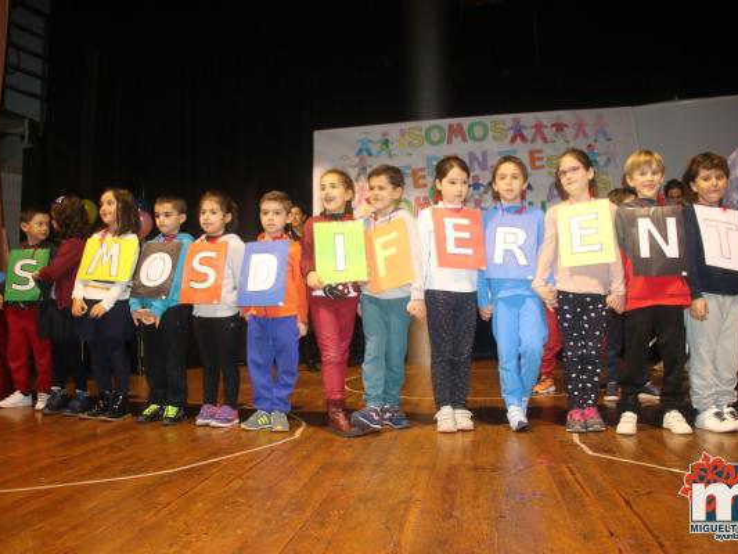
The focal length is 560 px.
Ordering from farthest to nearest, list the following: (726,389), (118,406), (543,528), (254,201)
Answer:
(254,201) → (118,406) → (726,389) → (543,528)

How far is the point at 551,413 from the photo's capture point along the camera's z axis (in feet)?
9.87

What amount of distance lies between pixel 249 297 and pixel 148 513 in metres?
1.26

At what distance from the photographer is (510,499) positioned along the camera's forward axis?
165cm

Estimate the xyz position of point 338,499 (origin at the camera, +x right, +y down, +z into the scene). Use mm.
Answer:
(-90, 662, 1681)

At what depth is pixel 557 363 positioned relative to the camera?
5.65m

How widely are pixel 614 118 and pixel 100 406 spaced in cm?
486

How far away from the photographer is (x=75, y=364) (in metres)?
3.41

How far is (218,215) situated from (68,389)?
90.2 inches

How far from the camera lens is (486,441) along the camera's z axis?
238 cm

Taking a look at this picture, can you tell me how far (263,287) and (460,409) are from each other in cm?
110

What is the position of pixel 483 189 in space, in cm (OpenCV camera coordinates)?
(110, -84, 541)

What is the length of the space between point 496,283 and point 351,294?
70cm

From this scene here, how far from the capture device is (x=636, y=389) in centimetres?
255

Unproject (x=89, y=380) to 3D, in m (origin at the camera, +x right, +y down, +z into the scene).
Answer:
(-2.39, 0.88, 4.84)

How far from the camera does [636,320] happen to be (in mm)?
2556

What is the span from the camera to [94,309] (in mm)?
3027

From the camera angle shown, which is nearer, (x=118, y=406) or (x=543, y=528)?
(x=543, y=528)

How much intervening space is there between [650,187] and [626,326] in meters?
0.65

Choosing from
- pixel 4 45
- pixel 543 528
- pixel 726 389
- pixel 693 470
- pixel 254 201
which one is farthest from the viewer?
pixel 254 201

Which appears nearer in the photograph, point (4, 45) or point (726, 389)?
point (726, 389)

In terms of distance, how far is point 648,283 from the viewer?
253cm
